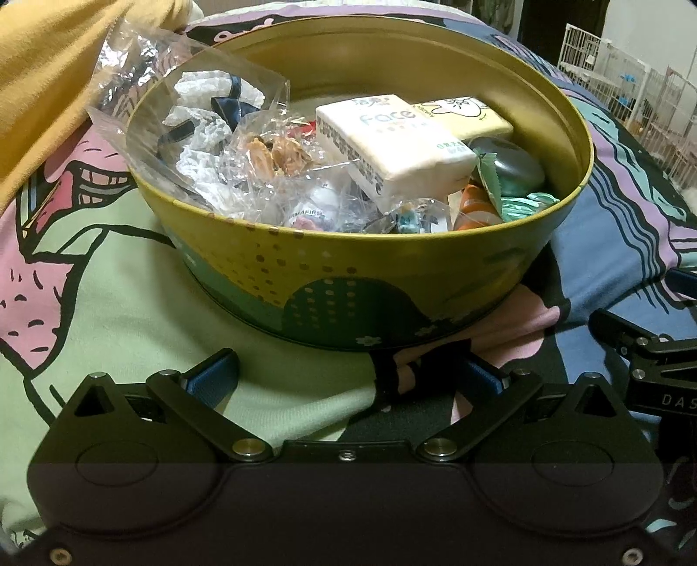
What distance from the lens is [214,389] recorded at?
0.367ft

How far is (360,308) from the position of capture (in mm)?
119

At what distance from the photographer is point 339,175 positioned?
0.156m

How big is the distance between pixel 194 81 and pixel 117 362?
0.179 meters

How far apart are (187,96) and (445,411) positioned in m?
0.229

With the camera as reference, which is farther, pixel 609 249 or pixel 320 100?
pixel 320 100

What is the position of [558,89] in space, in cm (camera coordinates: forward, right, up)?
(16.0, 14.4, 12.6)

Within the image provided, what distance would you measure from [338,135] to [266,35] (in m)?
0.169

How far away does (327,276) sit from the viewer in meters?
0.103

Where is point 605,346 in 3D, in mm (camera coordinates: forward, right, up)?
(141, 151, -43)

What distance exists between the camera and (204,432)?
0.062 meters

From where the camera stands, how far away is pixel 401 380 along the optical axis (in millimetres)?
142

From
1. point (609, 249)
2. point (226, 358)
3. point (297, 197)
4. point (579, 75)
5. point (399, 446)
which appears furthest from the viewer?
point (579, 75)

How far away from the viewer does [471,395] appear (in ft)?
0.377

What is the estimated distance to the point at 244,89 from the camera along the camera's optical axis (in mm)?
209

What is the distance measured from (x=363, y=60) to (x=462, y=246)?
263 mm

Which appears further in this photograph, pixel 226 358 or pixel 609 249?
pixel 609 249

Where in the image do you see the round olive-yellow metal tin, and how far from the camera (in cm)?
(349, 279), 10.4 cm
